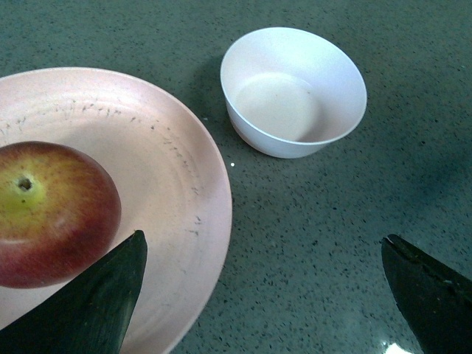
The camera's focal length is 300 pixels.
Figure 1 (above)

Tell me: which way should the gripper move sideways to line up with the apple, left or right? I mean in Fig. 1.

Left

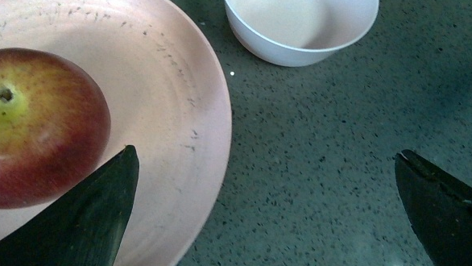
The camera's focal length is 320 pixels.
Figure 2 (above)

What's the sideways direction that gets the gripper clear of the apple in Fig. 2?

Right

